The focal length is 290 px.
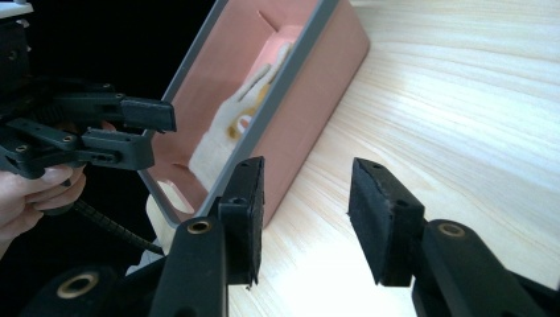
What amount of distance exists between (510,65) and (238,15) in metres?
0.300

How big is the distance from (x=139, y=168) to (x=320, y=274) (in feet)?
0.548

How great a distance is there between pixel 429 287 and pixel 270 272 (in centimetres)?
23.3

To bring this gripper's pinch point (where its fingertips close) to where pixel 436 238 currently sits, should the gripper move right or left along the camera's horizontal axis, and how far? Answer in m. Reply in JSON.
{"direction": "right", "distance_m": 0.026}

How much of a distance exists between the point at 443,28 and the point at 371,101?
3.30 inches

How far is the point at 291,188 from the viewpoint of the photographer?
29.8 centimetres

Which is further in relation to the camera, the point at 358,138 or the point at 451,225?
the point at 358,138

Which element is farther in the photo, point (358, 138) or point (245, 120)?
point (245, 120)

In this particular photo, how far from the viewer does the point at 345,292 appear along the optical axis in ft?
0.742

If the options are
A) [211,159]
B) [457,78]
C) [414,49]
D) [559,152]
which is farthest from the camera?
[211,159]

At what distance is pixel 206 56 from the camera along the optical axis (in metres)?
0.371

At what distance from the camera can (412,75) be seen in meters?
0.251

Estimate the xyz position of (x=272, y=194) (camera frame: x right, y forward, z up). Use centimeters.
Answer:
(-0.7, 28.4, -3.6)

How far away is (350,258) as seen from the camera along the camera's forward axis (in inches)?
9.17

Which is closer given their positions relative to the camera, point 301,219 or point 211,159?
point 301,219

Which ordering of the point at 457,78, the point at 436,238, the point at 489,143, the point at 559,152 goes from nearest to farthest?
the point at 436,238
the point at 559,152
the point at 489,143
the point at 457,78

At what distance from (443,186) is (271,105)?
142mm

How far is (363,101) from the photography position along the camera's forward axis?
0.276 meters

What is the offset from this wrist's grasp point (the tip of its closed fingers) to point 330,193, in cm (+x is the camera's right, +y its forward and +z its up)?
(3.8, 15.3, -2.6)

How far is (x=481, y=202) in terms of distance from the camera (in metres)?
0.188

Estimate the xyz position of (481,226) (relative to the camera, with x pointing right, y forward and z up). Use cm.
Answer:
(13.0, 18.4, -4.4)

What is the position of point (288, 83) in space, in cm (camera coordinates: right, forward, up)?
(0.7, 23.1, 6.0)

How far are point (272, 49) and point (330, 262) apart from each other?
289mm

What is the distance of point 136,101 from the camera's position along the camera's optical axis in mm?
224

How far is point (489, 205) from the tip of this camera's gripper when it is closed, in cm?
14.9

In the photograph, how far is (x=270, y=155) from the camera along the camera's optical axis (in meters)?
0.255

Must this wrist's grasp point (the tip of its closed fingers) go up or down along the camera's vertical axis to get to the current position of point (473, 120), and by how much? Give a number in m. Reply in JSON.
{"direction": "up", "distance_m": 0.034}
